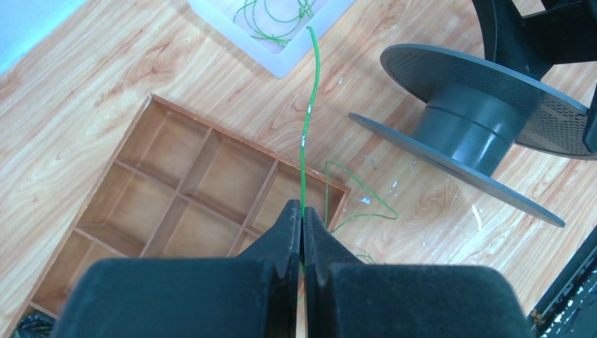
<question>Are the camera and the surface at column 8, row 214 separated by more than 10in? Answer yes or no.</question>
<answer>Yes.</answer>
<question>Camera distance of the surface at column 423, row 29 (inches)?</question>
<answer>16.2in.</answer>
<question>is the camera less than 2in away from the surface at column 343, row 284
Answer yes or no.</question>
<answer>Yes.</answer>
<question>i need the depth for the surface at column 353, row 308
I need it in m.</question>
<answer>0.032m.</answer>
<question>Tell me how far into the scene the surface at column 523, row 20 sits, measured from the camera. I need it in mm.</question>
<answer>239mm.</answer>
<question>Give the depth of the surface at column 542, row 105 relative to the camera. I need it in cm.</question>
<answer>19.6cm.</answer>
